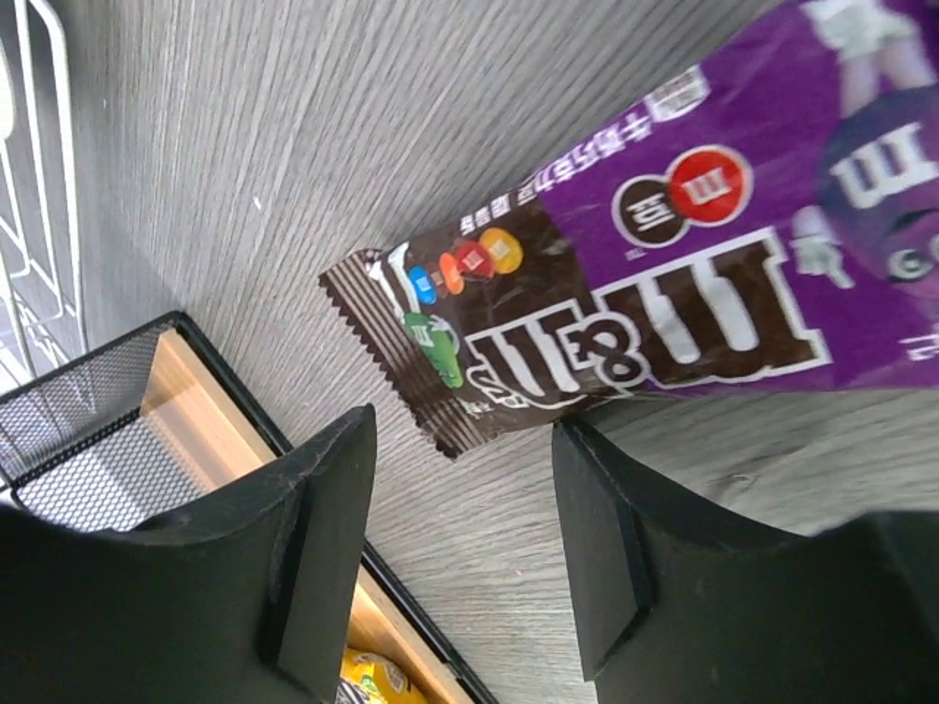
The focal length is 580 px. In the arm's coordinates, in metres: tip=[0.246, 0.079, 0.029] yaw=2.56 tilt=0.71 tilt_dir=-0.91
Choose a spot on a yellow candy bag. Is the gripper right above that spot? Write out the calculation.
Yellow candy bag: pixel (373, 681)
Going straight down, the gripper lands at: (460, 420)
Gap right in the picture ≈ -0.043 m
Gap up in the picture ≈ -0.193 m
Picture right, in the arm's axes = (cos(yaw), sin(yaw)) = (cos(2.56), sin(2.56)) = (-0.836, 0.549)
Picture up, in the arm's axes = (-sin(yaw), cos(yaw)) = (-0.549, -0.836)
Move = gap right * picture right + gap up * picture up = -0.043 * (-0.836, 0.549) + (-0.193) * (-0.549, -0.836) = (0.142, 0.138) m
Target = tip + move = (0.246, 0.079) + (0.142, 0.138) = (0.388, 0.217) m
Distance to move = sqrt(0.142^2 + 0.138^2) = 0.198 m
Lined up (within 0.02 m)? 0.198 >= 0.02, so no
